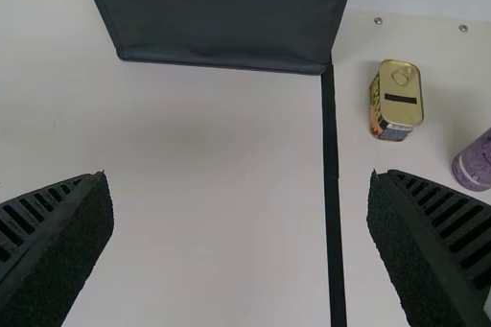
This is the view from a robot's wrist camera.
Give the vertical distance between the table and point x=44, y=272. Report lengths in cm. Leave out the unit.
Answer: 35.0
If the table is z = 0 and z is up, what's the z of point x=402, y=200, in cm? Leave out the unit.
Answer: 34.6
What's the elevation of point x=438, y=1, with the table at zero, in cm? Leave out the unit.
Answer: 2.8
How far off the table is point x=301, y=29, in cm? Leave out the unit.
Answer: 8.0
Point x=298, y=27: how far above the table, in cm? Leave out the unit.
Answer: 8.3
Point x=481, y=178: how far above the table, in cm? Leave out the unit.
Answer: 3.6
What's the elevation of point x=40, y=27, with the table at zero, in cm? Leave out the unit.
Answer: 0.0
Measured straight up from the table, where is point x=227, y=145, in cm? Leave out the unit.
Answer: 0.0
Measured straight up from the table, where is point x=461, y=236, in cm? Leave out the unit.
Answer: 35.8
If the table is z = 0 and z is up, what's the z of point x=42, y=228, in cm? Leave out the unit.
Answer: 34.8
